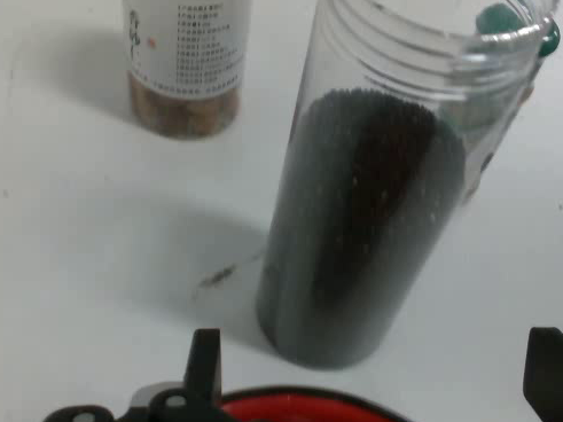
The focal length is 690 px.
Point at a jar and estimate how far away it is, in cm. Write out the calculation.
Location: (185, 41)
Opposite edges: (130, 67), (243, 67)
Size in pixels = 243 − 130 = 113 px
Physical size ≈ 5.8 cm
Distance = focal length × physical size / size in pixels = 690 × 5.8 / 113 = 35.4 cm
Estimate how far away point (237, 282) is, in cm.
33.6
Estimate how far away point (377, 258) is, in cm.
25.1
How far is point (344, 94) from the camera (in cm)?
20.1
